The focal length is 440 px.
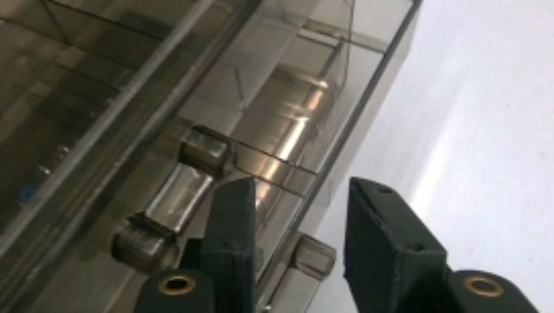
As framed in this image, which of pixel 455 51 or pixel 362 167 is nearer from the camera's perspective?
pixel 362 167

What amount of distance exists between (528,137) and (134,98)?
18.7 centimetres

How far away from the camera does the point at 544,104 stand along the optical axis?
0.21 metres

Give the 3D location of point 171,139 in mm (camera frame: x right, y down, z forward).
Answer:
(-22, -4, 93)

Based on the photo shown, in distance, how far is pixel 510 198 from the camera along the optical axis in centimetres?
19.0

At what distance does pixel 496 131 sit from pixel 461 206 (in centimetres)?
4.5

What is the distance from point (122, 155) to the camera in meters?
0.08

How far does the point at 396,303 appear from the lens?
74mm

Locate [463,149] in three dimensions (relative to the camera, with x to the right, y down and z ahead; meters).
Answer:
(0.085, -0.003, 0.204)

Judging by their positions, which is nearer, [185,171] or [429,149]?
[185,171]

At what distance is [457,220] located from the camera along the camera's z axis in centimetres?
18.6

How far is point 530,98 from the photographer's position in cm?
21.7

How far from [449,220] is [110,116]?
150mm

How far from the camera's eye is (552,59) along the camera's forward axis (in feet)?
0.76

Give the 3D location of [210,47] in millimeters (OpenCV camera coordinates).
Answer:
(-14, -23, 94)

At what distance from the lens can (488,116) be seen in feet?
0.70

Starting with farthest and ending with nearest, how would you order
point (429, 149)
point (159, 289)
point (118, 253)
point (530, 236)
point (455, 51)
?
point (455, 51) > point (429, 149) > point (530, 236) > point (118, 253) > point (159, 289)

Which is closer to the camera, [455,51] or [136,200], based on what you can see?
[136,200]

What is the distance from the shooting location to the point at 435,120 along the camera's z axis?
213 mm

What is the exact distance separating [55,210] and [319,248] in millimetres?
65

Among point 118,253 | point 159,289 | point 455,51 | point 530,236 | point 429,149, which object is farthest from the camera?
point 455,51

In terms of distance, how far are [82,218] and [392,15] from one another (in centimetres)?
13.4

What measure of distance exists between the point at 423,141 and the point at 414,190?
26 millimetres
